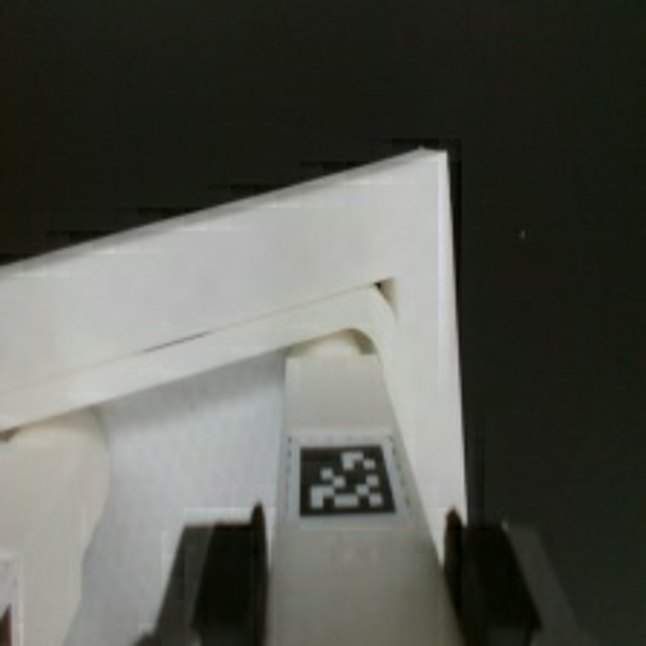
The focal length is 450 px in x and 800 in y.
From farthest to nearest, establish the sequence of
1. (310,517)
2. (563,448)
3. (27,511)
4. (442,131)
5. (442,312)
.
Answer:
(563,448), (442,131), (442,312), (27,511), (310,517)

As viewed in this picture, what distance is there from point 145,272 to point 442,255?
0.326 feet

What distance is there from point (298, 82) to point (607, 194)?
5.12 inches

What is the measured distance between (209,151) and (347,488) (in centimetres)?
10.8

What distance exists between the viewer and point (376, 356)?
158mm

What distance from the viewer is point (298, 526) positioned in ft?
0.27

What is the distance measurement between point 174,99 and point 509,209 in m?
0.13

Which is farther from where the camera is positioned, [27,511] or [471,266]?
[471,266]

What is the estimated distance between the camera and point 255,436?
0.610 ft

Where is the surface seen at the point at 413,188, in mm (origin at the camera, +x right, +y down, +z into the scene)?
(29, -25, 154)

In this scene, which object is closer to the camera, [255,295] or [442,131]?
[255,295]

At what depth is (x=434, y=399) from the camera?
0.535 feet

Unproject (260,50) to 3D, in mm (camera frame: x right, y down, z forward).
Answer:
(-25, -56, 170)

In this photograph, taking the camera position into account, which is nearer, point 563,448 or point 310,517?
point 310,517

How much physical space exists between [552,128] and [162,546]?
18.5 centimetres

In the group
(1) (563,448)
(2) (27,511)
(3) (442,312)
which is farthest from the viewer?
(1) (563,448)

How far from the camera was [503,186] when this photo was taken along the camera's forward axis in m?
0.18

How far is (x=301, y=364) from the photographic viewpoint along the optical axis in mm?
151

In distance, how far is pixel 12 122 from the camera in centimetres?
16.4

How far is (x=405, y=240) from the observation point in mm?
156

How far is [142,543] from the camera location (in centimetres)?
18.7

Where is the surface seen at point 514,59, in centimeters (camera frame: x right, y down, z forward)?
(7.3, -5.7, 17.9)

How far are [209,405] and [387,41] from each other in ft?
0.35
